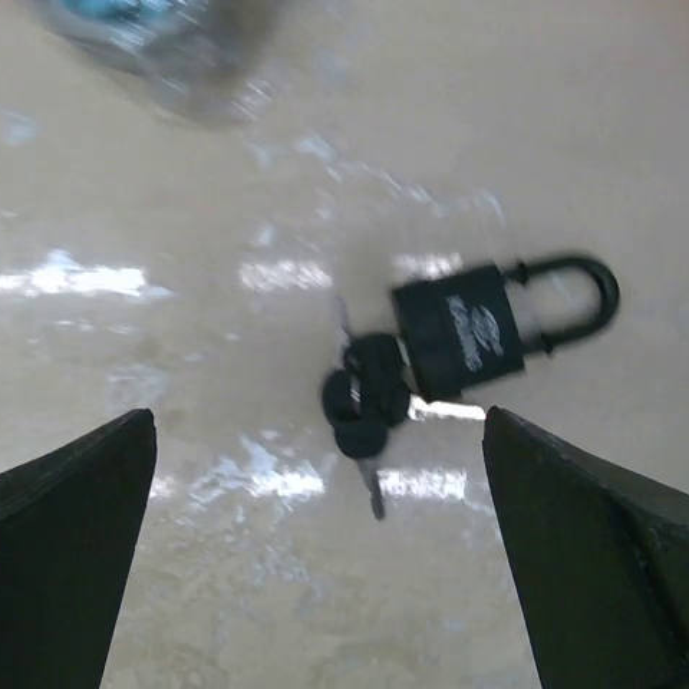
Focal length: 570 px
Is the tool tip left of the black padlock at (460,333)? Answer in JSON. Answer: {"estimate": true}
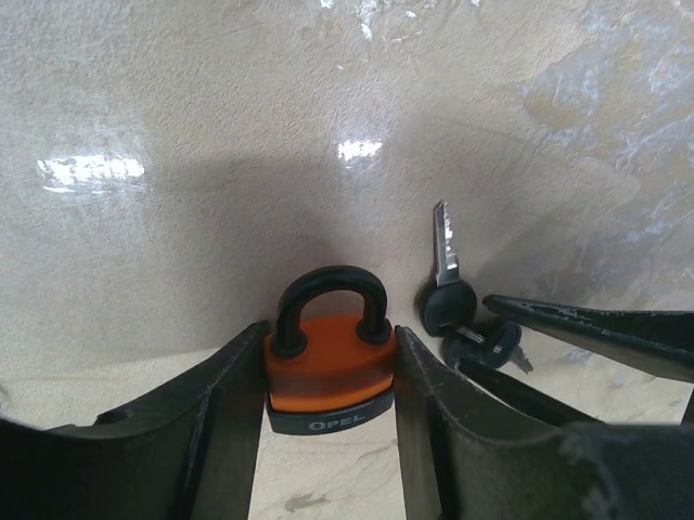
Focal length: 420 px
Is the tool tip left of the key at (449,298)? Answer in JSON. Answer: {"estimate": true}
